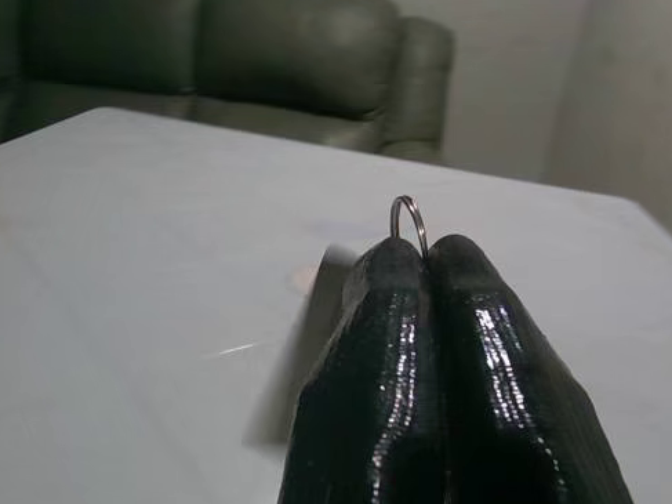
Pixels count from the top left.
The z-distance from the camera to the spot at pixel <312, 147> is 0.874 m.
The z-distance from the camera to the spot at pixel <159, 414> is 0.295 m.
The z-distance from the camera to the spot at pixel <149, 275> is 0.419 m.
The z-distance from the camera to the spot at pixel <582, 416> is 0.062 m.
